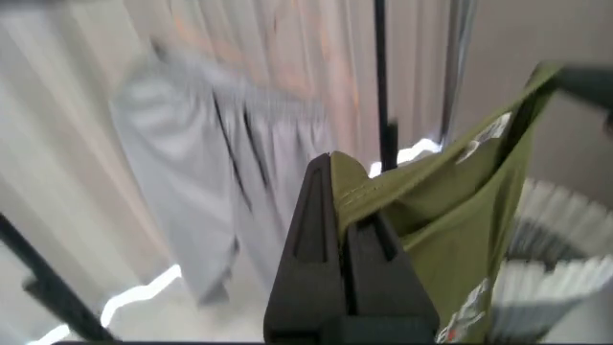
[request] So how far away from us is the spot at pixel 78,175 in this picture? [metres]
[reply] The camera is 1.001 m from the spot at pixel 78,175.
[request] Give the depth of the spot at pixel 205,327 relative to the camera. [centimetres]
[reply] About 113.6 cm from the camera.
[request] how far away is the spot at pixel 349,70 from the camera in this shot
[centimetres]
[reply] That's 137.2 cm.
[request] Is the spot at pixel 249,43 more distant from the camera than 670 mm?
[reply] yes
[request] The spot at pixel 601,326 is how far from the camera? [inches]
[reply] Close to 36.5 in.
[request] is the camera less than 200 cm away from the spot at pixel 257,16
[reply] yes
